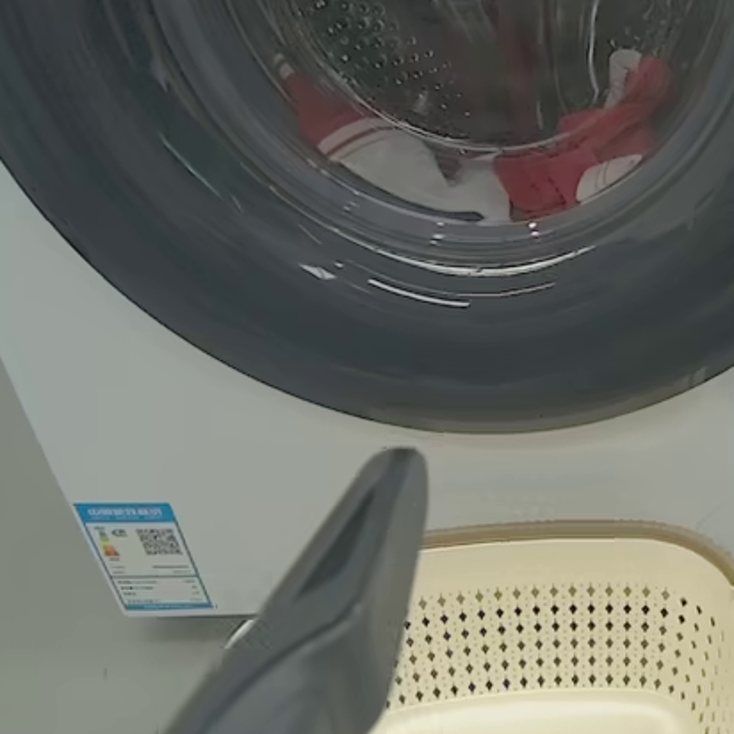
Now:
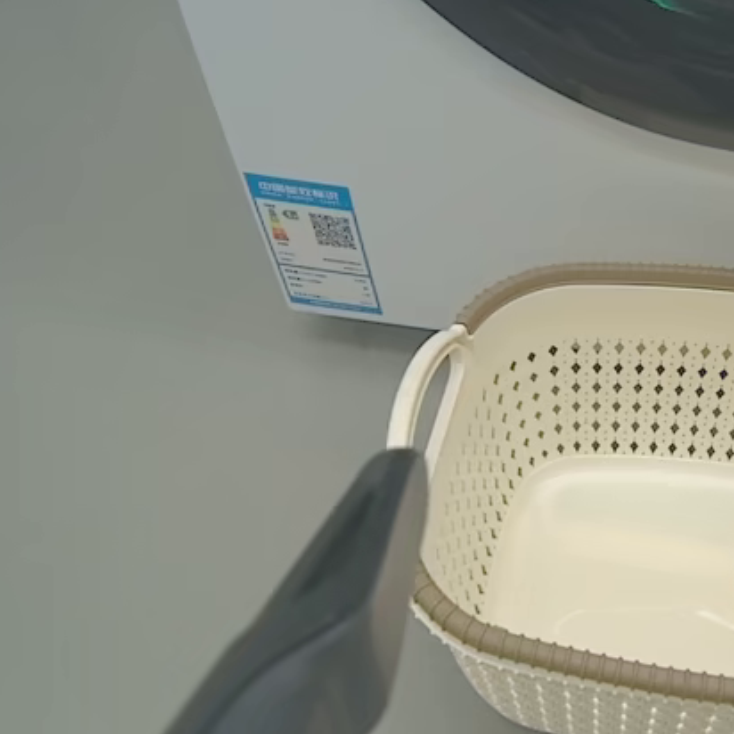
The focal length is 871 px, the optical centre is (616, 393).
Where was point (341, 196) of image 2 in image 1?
[164, 511]
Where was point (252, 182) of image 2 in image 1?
[80, 510]
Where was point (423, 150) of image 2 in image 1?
[232, 464]
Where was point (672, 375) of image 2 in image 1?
[474, 621]
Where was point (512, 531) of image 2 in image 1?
out of view
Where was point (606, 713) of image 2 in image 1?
out of view
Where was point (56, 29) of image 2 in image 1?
out of view
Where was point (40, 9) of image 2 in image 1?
out of view
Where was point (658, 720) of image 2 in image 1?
out of view
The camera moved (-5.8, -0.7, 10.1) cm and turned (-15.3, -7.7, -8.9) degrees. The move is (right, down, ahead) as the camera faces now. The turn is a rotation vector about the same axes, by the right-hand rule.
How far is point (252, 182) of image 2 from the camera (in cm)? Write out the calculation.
Same point in image 1: (80, 510)
Lens distortion: too large to triangulate
Depth by eye ≈ 51.5 cm
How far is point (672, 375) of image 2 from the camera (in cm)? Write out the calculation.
Same point in image 1: (474, 621)
Lens distortion: small
Without the rotation = (474, 621) rotated by (15.3, 7.7, 8.9) degrees = (581, 368)
Parallax in x = 581 - 672 = -91 px
Pixels from centre = 581 - 616 = -35 px
Depth = (focal length × move right - pixels from centre × move ahead) / parallax = (871 × (-5.8) - (-35) × 10.1) / (-91) = (-5051.8 - (-353.5)) / (-91) = -4698.3 / (-91) = 51.6 cm
